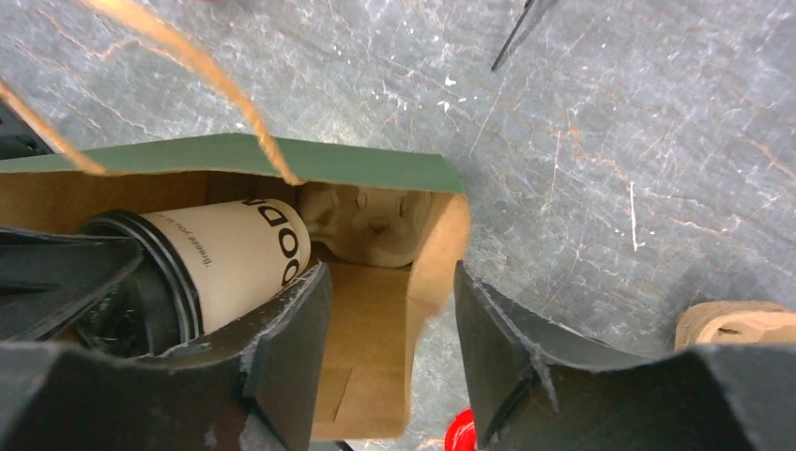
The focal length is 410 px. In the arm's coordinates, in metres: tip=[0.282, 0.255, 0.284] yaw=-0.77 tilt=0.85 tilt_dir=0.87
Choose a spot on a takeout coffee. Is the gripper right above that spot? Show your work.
Takeout coffee: pixel (224, 249)
Where the gripper would land: (414, 233)
Error right in the image ~ -0.092 m
Error up in the image ~ 0.003 m
Image right, in the arm's axes = (cos(yaw), sin(yaw)) = (cos(-0.77), sin(-0.77)) = (0.718, -0.696)
Image up, in the arm's axes = (-sin(yaw), cos(yaw)) = (0.696, 0.718)
Move = error right * image right + error up * image up = -0.092 * (0.718, -0.696) + 0.003 * (0.696, 0.718) = (-0.064, 0.066) m
Goal = tip + move = (0.282, 0.255) + (-0.064, 0.066) = (0.218, 0.321) m
Distance to move = sqrt((-0.064)**2 + 0.066**2) = 0.092 m
Lined up (within 0.02 m)? 0.092 >= 0.02, so no
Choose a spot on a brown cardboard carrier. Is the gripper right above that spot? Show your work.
Brown cardboard carrier: pixel (376, 303)
Where the gripper would land: (414, 233)
Error right in the image ~ -0.028 m
Error up in the image ~ -0.052 m
Image right, in the arm's axes = (cos(yaw), sin(yaw)) = (cos(-0.77), sin(-0.77)) = (0.718, -0.696)
Image up, in the arm's axes = (-sin(yaw), cos(yaw)) = (0.696, 0.718)
Move = error right * image right + error up * image up = -0.028 * (0.718, -0.696) + (-0.052) * (0.696, 0.718) = (-0.056, -0.018) m
Goal = tip + move = (0.282, 0.255) + (-0.056, -0.018) = (0.226, 0.237) m
Distance to move = sqrt((-0.056)**2 + (-0.018)**2) = 0.059 m
Lined up (within 0.02 m)? 0.059 >= 0.02, so no
